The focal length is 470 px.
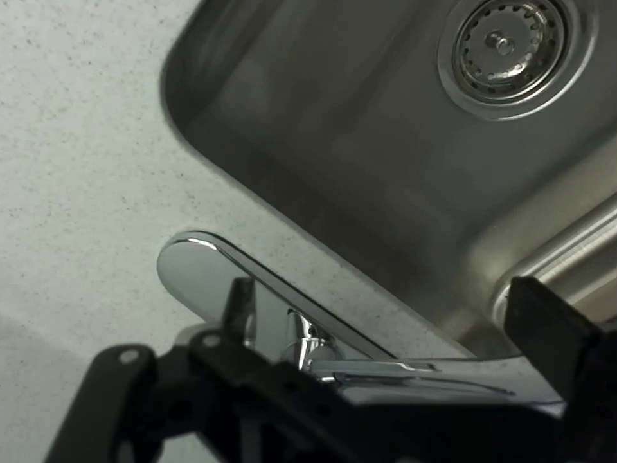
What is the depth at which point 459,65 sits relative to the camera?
39.8cm

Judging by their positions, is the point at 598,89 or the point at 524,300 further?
the point at 598,89

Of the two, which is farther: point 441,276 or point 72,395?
point 441,276

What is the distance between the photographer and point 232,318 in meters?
0.127

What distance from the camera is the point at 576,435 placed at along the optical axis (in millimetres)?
78

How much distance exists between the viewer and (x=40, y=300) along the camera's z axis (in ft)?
1.136

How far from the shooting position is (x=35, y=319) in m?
0.356

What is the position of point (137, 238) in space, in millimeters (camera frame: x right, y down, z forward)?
(-114, 4, 309)

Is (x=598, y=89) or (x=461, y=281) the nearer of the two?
(x=598, y=89)

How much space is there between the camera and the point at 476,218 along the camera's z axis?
0.456 metres

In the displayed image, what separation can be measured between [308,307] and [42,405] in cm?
20.2

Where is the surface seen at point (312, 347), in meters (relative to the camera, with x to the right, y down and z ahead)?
(0.002, 0.079, 0.319)

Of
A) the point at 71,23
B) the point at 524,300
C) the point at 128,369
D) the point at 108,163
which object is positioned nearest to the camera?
the point at 128,369

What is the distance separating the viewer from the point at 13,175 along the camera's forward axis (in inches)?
11.42

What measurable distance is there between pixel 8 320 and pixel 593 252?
0.489 meters

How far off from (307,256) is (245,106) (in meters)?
0.155

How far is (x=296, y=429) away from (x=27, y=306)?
1.126 ft

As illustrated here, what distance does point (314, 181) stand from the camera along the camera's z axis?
0.427 m

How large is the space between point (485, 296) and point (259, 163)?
0.259 metres

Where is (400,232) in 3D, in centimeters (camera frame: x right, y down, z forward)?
(8.8, 0.1, 45.8)

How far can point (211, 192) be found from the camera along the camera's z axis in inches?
11.31

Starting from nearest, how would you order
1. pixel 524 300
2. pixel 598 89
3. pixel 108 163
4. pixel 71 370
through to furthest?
1. pixel 524 300
2. pixel 108 163
3. pixel 71 370
4. pixel 598 89

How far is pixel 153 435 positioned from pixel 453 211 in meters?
0.391
